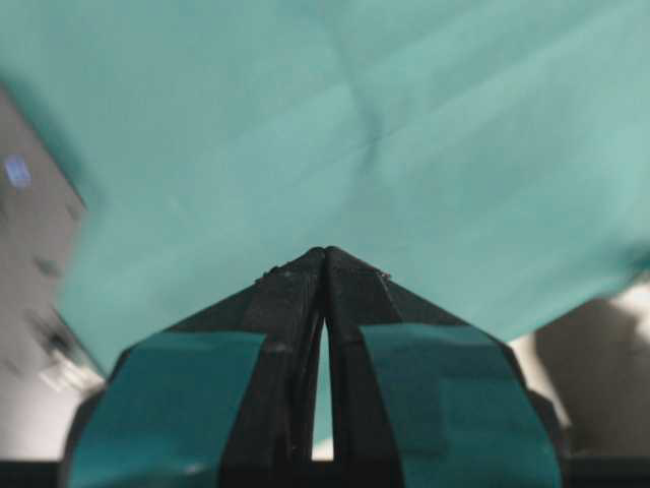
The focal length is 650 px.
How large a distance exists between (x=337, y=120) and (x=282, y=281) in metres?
0.340

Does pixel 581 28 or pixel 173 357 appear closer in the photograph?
pixel 173 357

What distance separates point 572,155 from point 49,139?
1.226 ft

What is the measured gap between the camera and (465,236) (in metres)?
0.497

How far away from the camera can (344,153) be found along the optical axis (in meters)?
0.436

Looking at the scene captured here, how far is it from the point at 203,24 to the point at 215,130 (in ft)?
0.206

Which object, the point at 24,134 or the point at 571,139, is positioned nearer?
the point at 24,134

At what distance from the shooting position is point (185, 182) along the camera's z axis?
0.408 metres

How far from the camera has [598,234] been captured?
538 mm

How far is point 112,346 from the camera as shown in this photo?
0.119 meters

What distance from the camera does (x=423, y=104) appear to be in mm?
440

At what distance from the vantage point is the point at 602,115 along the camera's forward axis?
49.2cm

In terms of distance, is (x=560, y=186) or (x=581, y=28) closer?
(x=581, y=28)

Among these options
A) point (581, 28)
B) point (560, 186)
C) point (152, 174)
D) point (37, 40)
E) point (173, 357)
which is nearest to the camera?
point (173, 357)

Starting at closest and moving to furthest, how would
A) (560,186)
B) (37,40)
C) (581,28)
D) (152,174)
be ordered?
(37,40), (152,174), (581,28), (560,186)

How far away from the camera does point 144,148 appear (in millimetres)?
391

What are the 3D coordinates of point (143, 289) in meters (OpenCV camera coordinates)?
(-0.035, 0.010, 0.133)

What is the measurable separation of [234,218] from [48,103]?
0.434ft

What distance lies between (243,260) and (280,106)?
108 mm

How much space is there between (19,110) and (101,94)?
4.5cm

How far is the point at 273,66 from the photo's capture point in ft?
1.301

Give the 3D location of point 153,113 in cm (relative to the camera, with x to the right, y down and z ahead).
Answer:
(-9.5, -7.5, 38.4)

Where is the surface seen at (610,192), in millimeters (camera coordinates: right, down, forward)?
(241, -38, 526)
